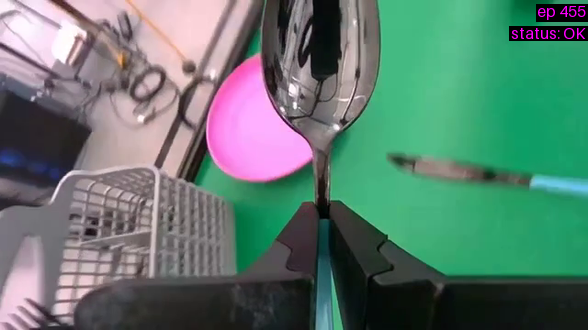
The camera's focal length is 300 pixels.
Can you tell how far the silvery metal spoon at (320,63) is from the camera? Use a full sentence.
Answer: The silvery metal spoon at (320,63) lies at roughly 3.8 inches from the camera.
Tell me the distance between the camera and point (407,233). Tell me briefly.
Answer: The range from the camera to point (407,233) is 11.6 inches.
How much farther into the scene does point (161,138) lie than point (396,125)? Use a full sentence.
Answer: From the viewpoint, point (161,138) is farther than point (396,125) by approximately 55.5 inches.
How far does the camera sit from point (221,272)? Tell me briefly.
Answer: The z-distance from the camera to point (221,272) is 13.1 inches.
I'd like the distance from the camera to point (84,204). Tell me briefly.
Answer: The depth at point (84,204) is 11.4 inches.
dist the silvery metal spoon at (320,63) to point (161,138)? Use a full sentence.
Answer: The actual distance between the silvery metal spoon at (320,63) and point (161,138) is close to 72.6 inches.
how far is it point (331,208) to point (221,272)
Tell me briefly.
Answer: The distance of point (331,208) from point (221,272) is about 10.7 inches.
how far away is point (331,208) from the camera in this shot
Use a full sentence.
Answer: From the viewpoint of this photo, point (331,208) is 3.9 inches away.
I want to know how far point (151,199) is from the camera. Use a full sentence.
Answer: Relative to the camera, point (151,199) sits at a depth of 13.3 inches.
